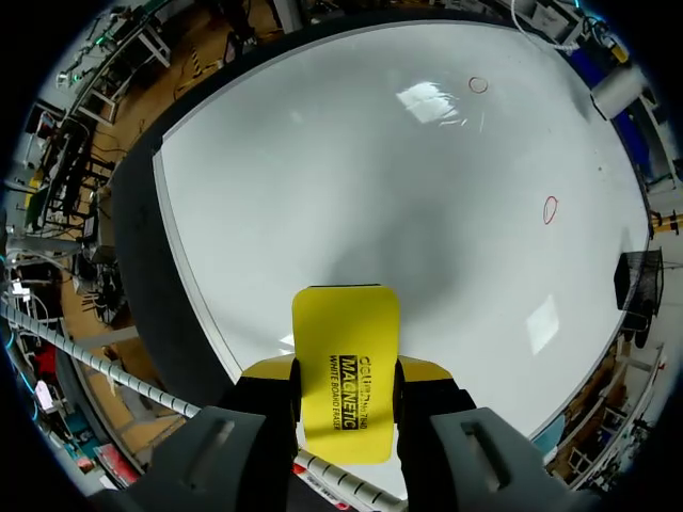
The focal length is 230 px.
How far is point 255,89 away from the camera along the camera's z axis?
7.01 inches

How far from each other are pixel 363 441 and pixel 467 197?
0.616ft

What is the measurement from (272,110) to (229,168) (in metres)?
0.07

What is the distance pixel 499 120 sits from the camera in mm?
164

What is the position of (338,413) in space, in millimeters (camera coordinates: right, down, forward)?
(-4, 72, 89)

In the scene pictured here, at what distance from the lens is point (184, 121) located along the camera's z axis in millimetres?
183

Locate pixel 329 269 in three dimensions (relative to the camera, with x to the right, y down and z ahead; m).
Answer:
(-0.013, 0.006, 0.167)

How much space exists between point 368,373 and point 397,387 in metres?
0.01

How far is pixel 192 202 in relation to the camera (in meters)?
0.18

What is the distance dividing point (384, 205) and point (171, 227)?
8.21 inches

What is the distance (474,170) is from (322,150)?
13.3cm

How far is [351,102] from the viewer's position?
0.563 ft

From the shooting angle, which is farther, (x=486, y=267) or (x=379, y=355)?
(x=486, y=267)

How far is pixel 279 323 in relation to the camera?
168 millimetres

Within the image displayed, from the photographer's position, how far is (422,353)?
16.2 cm

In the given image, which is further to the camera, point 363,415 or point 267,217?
point 267,217

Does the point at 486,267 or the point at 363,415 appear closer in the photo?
the point at 363,415

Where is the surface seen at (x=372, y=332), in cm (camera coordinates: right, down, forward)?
(1.1, 3.0, 9.2)

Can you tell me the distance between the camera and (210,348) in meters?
0.17

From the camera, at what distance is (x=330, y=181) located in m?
0.17

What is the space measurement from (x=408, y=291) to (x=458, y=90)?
0.22 meters
